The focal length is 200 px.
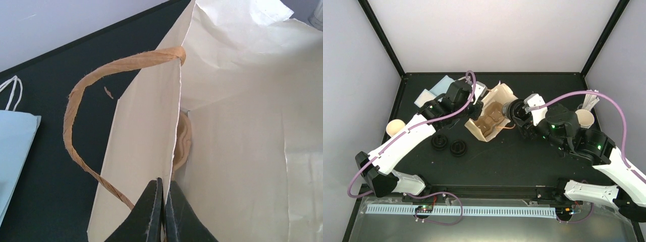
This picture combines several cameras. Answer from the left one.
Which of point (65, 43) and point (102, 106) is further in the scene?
point (65, 43)

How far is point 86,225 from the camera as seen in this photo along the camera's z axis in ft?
1.11

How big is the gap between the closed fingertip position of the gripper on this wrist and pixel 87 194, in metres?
0.31

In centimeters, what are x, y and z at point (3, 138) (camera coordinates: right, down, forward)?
(-31.0, 3.3, 38.3)

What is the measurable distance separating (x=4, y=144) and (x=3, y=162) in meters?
0.04

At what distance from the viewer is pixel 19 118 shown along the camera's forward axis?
0.39m

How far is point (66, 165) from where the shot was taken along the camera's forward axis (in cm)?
38.1

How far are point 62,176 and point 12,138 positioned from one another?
130mm

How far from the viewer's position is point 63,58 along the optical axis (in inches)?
19.64

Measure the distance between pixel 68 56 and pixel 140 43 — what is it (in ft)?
0.62

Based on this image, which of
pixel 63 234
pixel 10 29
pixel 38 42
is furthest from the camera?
pixel 38 42

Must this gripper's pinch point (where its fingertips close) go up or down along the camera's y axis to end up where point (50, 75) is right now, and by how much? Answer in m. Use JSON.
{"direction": "up", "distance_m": 0.147}

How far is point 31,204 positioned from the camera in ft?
1.15

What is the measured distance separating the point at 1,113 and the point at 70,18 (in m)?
0.28

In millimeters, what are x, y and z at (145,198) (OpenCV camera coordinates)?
(-6, 28, 71)

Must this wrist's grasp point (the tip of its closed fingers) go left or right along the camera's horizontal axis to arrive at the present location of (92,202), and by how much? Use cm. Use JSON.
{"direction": "left", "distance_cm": 12.7}

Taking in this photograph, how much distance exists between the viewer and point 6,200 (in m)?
0.34

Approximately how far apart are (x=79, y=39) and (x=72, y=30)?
0.03 m

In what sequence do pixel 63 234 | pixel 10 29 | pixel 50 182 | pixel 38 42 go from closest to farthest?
pixel 63 234, pixel 50 182, pixel 10 29, pixel 38 42

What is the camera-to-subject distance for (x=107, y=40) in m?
0.53

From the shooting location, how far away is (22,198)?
353mm

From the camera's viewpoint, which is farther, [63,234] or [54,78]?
[54,78]

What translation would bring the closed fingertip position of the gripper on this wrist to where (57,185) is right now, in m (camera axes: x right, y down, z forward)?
(-0.195, 0.084, 0.269)

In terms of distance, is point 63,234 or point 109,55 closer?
point 63,234

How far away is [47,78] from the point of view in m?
0.47

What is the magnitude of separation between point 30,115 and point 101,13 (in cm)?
32.6

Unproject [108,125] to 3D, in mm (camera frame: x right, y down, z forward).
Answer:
(-113, 8, 420)
